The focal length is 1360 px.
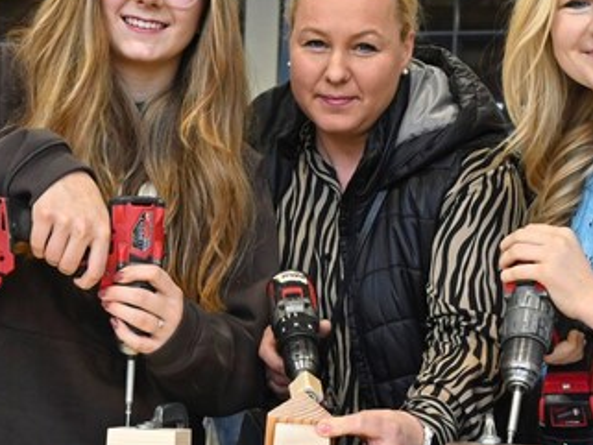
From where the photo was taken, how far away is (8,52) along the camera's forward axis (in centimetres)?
208

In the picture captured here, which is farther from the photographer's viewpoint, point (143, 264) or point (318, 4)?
point (318, 4)

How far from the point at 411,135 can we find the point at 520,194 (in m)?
0.20

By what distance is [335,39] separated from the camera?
2.09 m

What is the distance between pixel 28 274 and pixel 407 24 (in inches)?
29.3

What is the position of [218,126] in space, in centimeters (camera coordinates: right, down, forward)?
(-12, -14, 204)

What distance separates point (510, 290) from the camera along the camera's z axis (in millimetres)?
1702

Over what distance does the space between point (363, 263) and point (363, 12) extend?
38cm

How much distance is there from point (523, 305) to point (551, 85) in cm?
41

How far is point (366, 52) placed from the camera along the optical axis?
2100 mm

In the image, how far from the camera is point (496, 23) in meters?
8.59

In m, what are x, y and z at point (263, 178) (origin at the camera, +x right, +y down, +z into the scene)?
(-0.05, -0.07, 2.19)

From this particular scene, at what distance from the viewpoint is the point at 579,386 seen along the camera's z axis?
1734mm

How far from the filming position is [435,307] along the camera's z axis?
1991mm

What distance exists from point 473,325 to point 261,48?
7.14m

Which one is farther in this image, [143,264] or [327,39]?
[327,39]

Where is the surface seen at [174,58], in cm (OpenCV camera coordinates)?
(-19, -25, 208)

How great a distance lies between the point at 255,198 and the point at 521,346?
56 centimetres

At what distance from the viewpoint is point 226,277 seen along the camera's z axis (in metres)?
2.00

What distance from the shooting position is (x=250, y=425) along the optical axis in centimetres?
228
